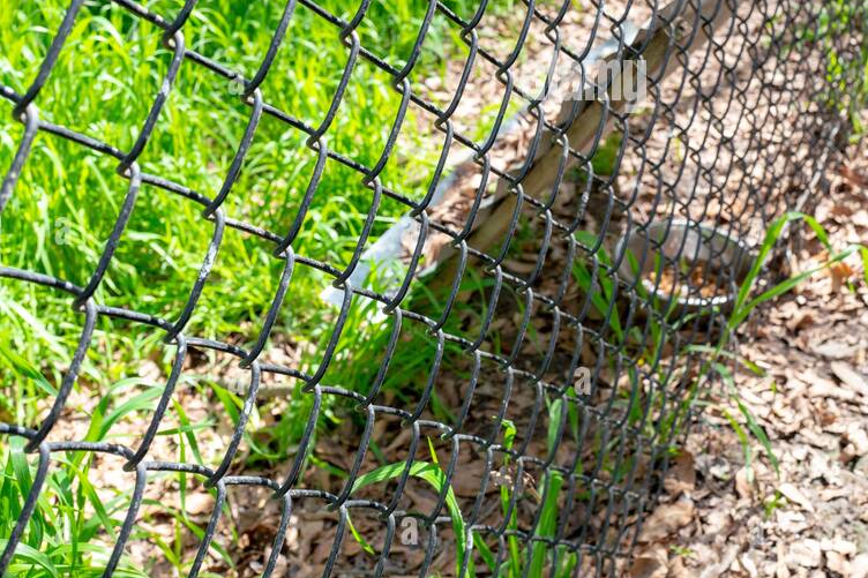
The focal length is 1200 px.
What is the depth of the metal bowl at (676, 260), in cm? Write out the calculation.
Edges: (615, 260), (754, 260)
Actual size ≈ 37.4 cm
Size in the image = 754 - 615 = 139 px
Depth = focal length * actual size / size in the image = 1200 * 37.4 / 139 = 322.9 cm
